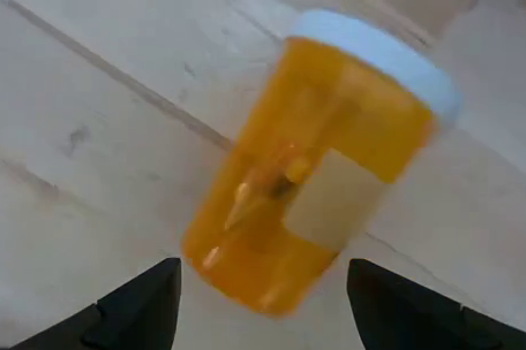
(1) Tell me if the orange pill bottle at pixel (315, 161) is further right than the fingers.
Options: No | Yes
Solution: Yes
